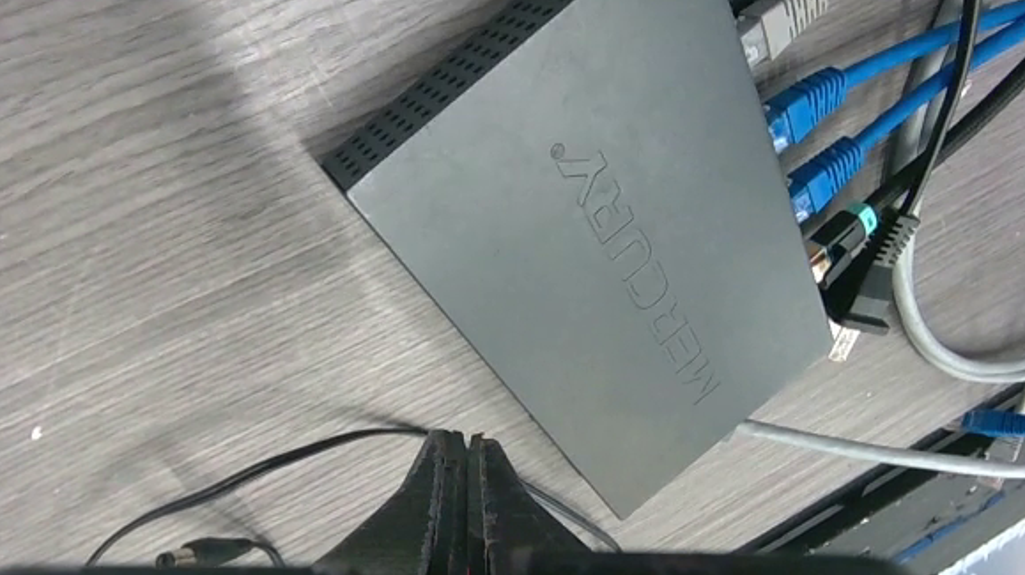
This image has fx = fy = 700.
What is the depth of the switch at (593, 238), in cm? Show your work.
Real span ≈ 9.8 cm
Edges: (470, 342), (758, 102)
Span in pixels = √((758 − 470)² + (342 − 102)²) = 375 px
Depth = focal length × real span / span in pixels = 700 × 9.8 / 375 = 18.3 cm
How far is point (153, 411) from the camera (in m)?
0.182
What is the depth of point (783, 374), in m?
0.243
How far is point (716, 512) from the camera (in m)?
0.315
